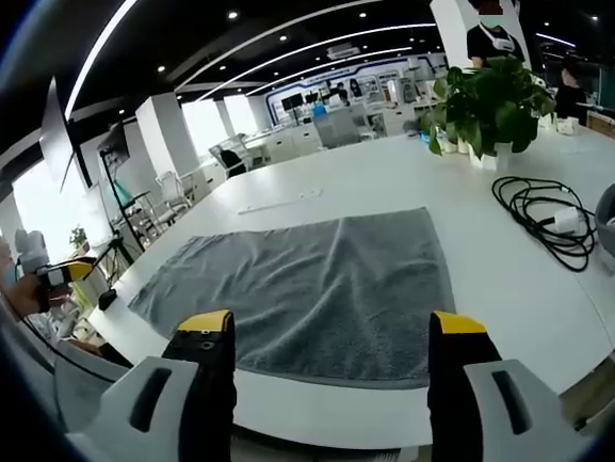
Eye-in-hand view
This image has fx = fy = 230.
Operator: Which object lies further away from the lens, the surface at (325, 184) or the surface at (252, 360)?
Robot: The surface at (325, 184).
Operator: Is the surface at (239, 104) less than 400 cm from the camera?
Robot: No.
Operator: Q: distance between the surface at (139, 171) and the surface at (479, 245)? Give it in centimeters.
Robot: Approximately 522.8 cm.
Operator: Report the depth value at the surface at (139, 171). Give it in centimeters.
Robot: Approximately 362.0 cm.
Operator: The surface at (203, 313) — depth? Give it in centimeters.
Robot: Approximately 35.3 cm.
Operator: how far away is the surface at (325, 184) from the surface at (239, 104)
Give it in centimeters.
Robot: Approximately 677.3 cm.
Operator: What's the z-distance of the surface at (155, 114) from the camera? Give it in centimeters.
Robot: Approximately 353.3 cm.
